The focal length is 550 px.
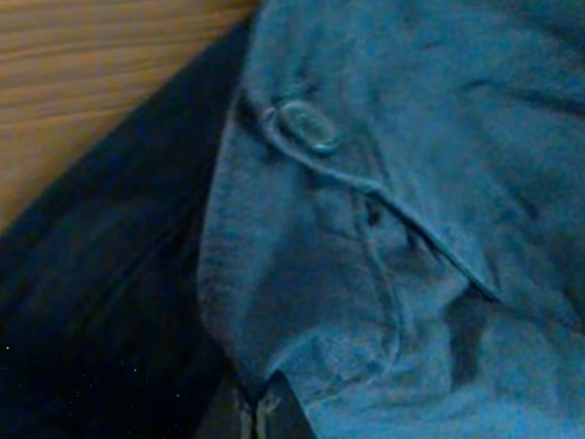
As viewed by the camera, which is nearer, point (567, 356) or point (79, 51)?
point (79, 51)

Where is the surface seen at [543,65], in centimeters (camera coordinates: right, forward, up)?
(10.5, 23.6, 6.5)

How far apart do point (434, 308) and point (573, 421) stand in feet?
0.218

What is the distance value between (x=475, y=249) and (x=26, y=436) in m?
0.174

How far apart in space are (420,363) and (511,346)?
0.040 meters

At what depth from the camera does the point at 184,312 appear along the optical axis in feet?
0.625

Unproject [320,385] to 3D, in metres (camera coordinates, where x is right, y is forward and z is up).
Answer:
(0.009, 0.178, -0.053)

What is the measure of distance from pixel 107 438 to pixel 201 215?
0.079 metres

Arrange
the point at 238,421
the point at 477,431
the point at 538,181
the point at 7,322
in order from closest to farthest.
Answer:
the point at 238,421
the point at 7,322
the point at 477,431
the point at 538,181

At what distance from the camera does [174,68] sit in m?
0.208

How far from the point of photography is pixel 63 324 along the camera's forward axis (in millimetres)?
184

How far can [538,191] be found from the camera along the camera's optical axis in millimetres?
234

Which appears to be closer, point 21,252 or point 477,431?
point 21,252

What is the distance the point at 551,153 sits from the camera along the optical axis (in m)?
0.235

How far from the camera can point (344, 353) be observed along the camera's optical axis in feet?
0.587

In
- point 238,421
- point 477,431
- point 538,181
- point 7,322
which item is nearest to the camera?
point 238,421

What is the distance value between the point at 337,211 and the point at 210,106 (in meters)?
0.061

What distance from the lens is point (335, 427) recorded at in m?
0.189

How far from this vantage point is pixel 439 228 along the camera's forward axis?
217 mm

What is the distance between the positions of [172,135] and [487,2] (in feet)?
0.455

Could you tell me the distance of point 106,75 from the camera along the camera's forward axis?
198 mm

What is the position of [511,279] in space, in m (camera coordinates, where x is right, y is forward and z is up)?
(0.088, 0.229, -0.024)

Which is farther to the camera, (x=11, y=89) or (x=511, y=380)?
(x=511, y=380)
